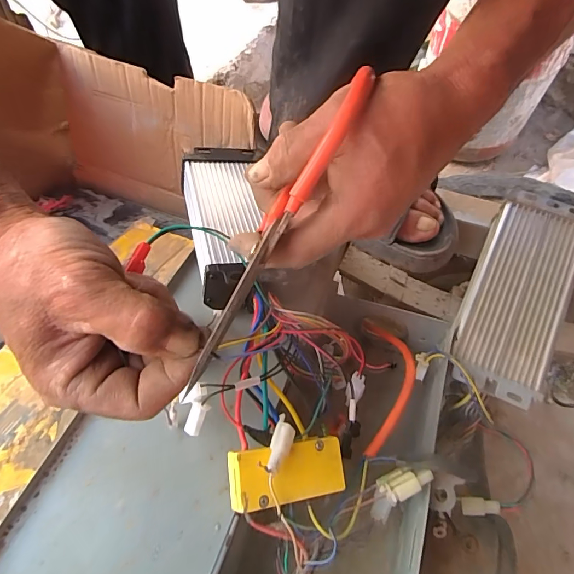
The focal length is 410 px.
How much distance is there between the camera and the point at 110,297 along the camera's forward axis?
7.03 inches

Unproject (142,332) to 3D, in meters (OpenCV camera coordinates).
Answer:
(-0.062, 0.020, 0.179)

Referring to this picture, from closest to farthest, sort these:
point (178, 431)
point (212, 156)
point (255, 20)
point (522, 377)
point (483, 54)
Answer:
point (483, 54)
point (178, 431)
point (522, 377)
point (212, 156)
point (255, 20)

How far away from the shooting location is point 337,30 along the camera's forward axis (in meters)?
0.28

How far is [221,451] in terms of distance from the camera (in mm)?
298

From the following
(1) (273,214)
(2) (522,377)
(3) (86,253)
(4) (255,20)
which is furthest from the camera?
(4) (255,20)

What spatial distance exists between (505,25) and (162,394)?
9.81 inches

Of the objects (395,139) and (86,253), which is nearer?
(86,253)

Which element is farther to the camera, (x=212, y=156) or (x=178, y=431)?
(x=212, y=156)

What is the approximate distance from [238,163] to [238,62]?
0.76 m

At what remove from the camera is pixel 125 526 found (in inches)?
10.44

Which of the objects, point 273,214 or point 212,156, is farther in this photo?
point 212,156

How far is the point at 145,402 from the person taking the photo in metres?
0.20

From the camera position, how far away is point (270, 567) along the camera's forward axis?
1.124 ft

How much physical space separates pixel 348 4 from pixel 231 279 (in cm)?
19.6

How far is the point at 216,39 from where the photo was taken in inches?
45.15

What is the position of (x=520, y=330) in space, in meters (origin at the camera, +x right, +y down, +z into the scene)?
(0.211, 0.040, 0.374)

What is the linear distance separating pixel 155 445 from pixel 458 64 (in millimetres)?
301

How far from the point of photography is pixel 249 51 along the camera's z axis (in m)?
1.03

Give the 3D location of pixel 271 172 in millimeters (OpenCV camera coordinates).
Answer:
(-9, -66, 239)

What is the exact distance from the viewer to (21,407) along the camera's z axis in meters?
0.30

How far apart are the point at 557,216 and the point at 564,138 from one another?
2.714 feet

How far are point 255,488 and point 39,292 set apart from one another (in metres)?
0.18
